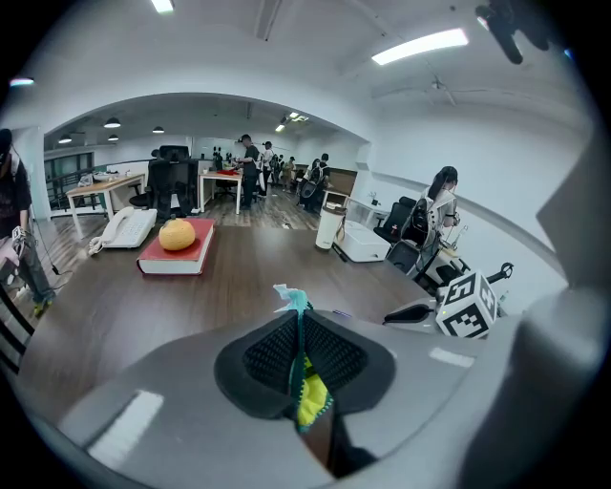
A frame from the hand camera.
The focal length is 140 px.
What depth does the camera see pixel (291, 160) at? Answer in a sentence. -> Pixel (291, 160) sits about 16.6 ft away.
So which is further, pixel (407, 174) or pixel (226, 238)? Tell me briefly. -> Farther: pixel (407, 174)
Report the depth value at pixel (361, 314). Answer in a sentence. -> Pixel (361, 314) sits about 1.1 ft away.
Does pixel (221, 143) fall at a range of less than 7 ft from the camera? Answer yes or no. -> No
